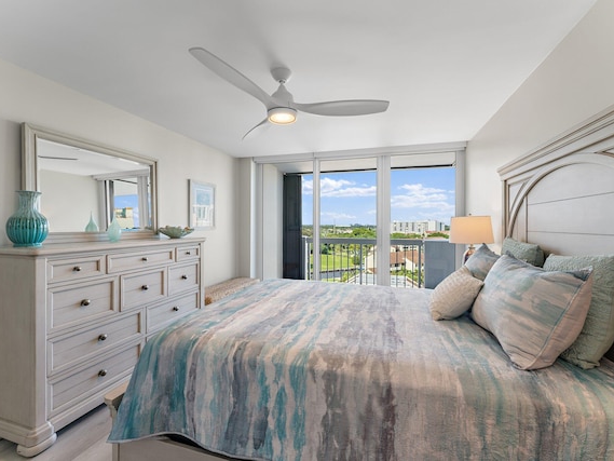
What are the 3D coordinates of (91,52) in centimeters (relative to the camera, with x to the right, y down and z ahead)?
(-137, -113, 177)

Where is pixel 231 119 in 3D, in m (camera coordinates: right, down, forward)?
(-0.78, -1.16, 2.86)

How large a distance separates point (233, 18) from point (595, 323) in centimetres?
221

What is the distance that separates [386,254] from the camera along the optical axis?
4.01 metres

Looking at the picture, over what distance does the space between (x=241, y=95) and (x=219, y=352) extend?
2013mm

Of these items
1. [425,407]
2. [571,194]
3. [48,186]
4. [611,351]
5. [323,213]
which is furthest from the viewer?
[323,213]

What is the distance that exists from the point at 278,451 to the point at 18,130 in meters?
2.57

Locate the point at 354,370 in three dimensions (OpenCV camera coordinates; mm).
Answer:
(190, 554, 1073)

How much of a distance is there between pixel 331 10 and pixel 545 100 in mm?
1508

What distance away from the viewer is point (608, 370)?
102 centimetres

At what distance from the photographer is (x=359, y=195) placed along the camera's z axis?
13.8 feet

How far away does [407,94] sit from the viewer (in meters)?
2.30

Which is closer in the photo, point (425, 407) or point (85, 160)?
point (425, 407)

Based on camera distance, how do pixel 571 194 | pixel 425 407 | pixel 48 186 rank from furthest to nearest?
1. pixel 48 186
2. pixel 571 194
3. pixel 425 407

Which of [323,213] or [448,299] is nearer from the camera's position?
[448,299]

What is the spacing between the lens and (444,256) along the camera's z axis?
12.8 ft

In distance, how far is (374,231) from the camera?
4144mm

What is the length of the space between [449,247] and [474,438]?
3326 mm

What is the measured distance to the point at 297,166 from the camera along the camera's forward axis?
453 centimetres

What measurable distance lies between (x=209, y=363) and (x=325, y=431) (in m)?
0.57

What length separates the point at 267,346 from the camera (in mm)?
1230

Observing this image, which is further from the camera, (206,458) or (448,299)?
(448,299)

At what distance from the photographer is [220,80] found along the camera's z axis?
209cm
